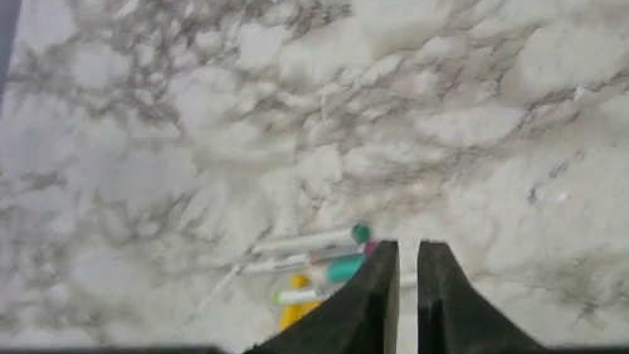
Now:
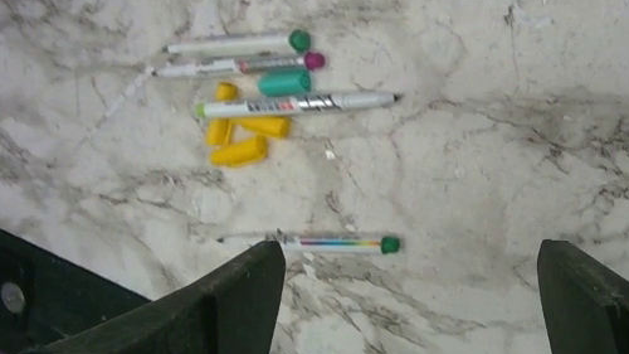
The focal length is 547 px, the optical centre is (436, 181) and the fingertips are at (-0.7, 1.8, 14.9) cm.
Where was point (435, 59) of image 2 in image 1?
[474, 238]
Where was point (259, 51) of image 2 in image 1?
[327, 244]
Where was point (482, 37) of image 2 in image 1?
[511, 215]
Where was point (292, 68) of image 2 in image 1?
[353, 257]
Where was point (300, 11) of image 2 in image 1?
[360, 210]
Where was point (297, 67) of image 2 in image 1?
[357, 255]
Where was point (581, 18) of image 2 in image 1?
[592, 191]
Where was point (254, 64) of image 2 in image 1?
[322, 256]
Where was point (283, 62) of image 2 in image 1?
[346, 252]
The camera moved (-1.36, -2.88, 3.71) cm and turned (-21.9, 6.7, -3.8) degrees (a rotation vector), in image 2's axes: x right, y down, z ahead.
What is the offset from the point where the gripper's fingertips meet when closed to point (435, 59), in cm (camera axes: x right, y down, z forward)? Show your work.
Same point in image 1: (474, 238)
Lens distortion: small
With the camera's turn undone = (474, 238) rotated by (21.9, -6.7, 3.8) degrees = (413, 25)
Disparity in y = 25 - 59 = -34 px
Pixels from centre = 25 - 181 = -156 px
Depth = (focal length · move down - pixels from centre · move ahead) / disparity = (547 · (-2.88) - (-156) · 3.71) / (-34) = (-1575.36 - (-578.76)) / (-34) = -996.6 / (-34) = 29.3 cm
Right of the camera = (x - centre x) · depth / focal length = (435 - 436) · 29.3 / 547 = -0.1 cm
Down from the camera = (y - centre y) · depth / focal length = (59 - 181) · 29.3 / 547 = -6.5 cm
Offset = (right, down, depth) - fingertips = (-0.1, -6.5, 29.3) - (-0.7, 1.8, 14.9) = (0.6, -8.3, 14.4) cm
Between the fingers? no
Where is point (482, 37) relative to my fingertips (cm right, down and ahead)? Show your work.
Same point in image 1: (511, 215)
Lens distortion: small
With the camera's turn undone = (511, 215) rotated by (21.9, -6.7, 3.8) degrees = (453, 3)
Disparity in y = 3 - 37 = -34 px
Pixels from centre = 3 - 181 = -178 px
Depth = (focal length · move down - pixels from centre · move ahead) / disparity = (547 · (-2.88) - (-178) · 3.71) / (-34) = (-1575.36 - (-660.38)) / (-34) = -914.98 / (-34) = 26.9 cm
Right of the camera = (x - centre x) · depth / focal length = (482 - 436) · 26.9 / 547 = 2.3 cm
Down from the camera = (y - centre y) · depth / focal length = (37 - 181) · 26.9 / 547 = -7.1 cm
Offset = (right, down, depth) - fingertips = (2.3, -7.1, 26.9) - (-0.7, 1.8, 14.9) = (3.0, -8.9, 12.0) cm
Between the fingers? no
